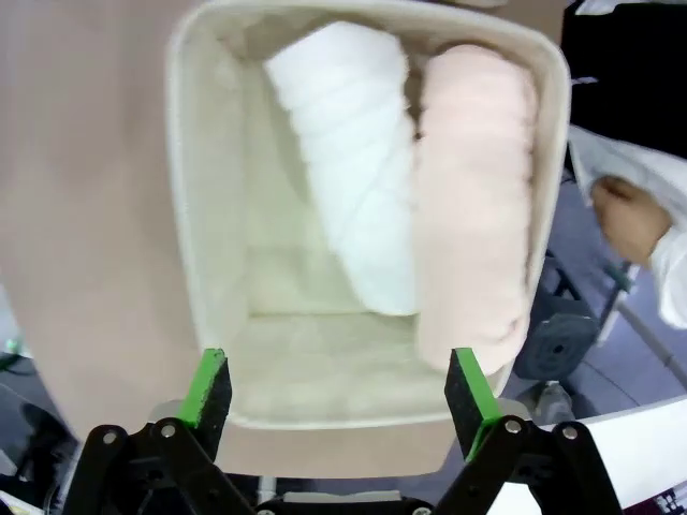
Camera distance of pixel column 327, row 157? (in inches)
About 9.5 in.
Please determine how far apart pixel column 327, row 157 and pixel column 105, row 284 are. (in inches)
Estimated: 11.0 in.
Compute the depth of pixel column 327, row 336 in camera coordinates. (in inches)
I'd estimate 14.0 in.
